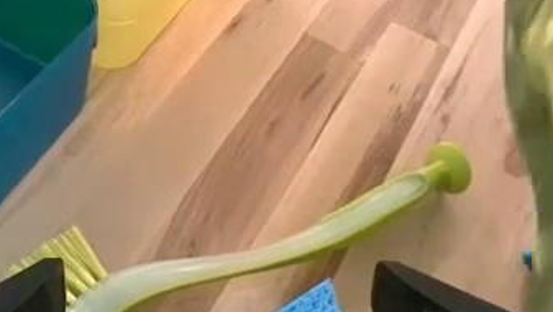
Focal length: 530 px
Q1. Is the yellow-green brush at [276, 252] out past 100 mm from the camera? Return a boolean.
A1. True

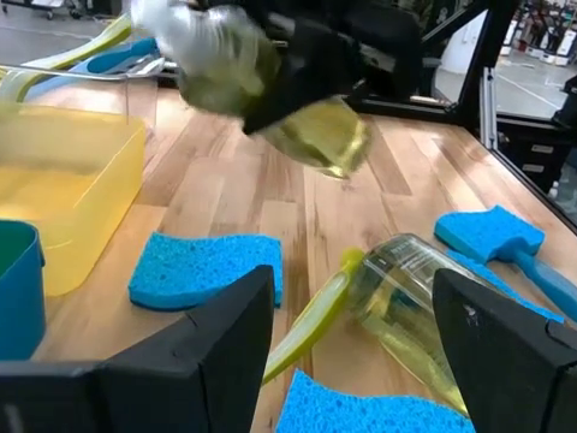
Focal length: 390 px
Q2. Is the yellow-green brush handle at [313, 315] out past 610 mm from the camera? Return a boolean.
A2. False

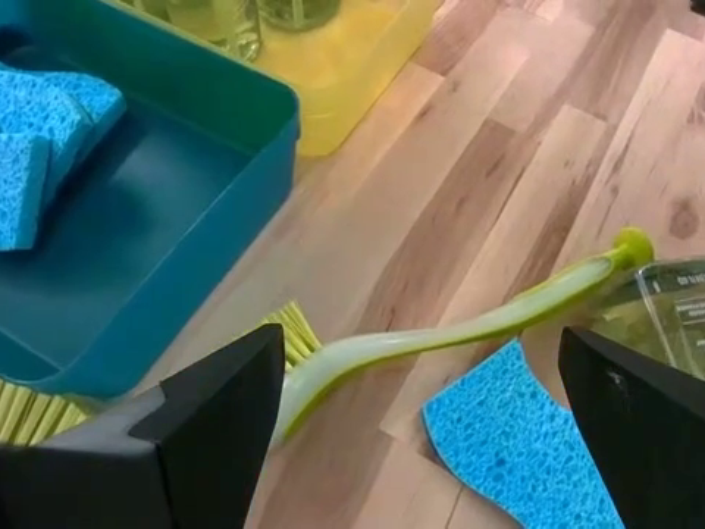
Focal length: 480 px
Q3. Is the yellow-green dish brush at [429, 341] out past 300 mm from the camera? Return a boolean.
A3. False

